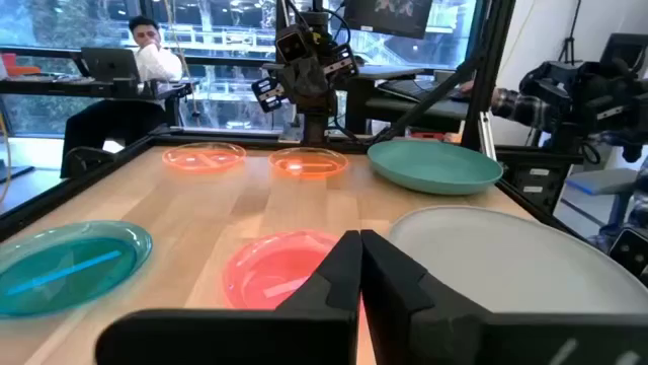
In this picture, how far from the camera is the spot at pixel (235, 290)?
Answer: Approximately 0.334 metres
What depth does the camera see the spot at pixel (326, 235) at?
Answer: Approximately 0.432 metres
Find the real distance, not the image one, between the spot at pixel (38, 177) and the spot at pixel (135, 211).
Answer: Approximately 2.988 metres
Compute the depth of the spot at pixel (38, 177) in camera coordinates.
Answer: Approximately 2.630 metres
